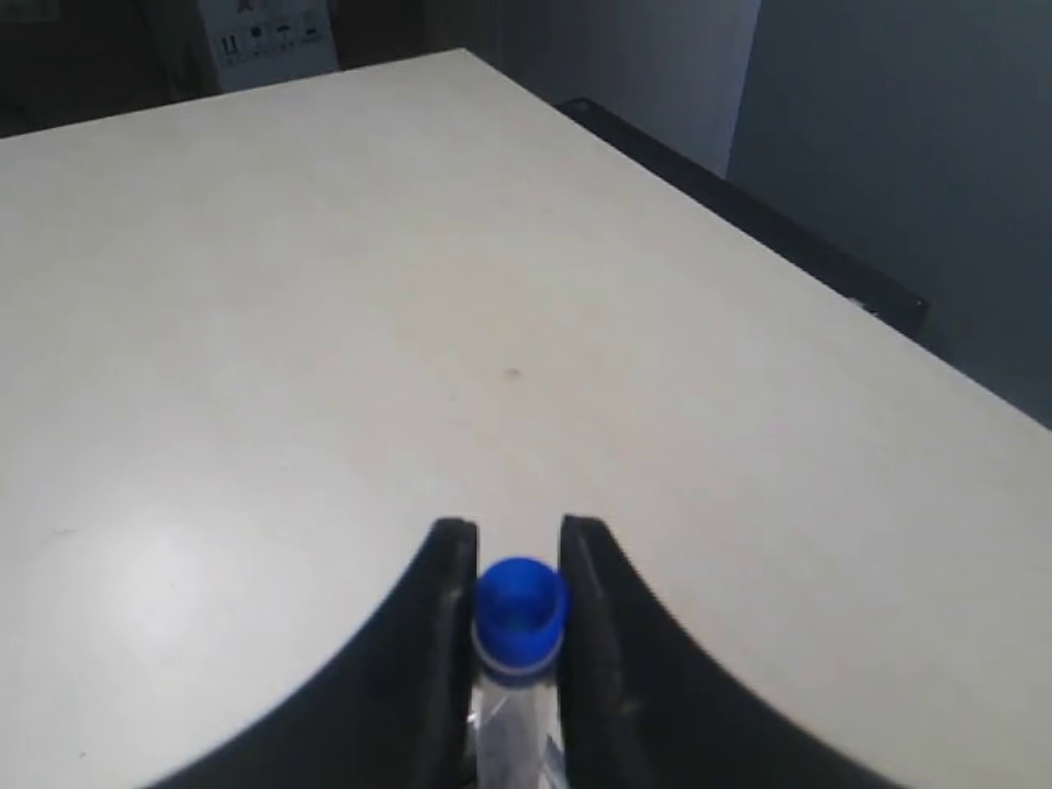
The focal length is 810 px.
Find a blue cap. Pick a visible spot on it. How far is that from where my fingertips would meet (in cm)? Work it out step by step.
Where the fingertips would meet: at (520, 576), depth ≈ 12.0 cm
Blue cap: at (520, 595), depth ≈ 11.1 cm
Forward = object depth − fingertip depth = 11.1 − 12.0 = -0.9 cm
Right of the fingertips ≈ 0.0 cm
Down from the fingertips ≈ 0.0 cm
Distance = √(forward² + right² + down²) = √((-0.9)² + 0.0² + 0.0²) = 0.9 cm
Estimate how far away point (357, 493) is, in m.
0.346
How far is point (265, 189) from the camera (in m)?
0.541
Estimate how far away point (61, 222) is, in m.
0.504
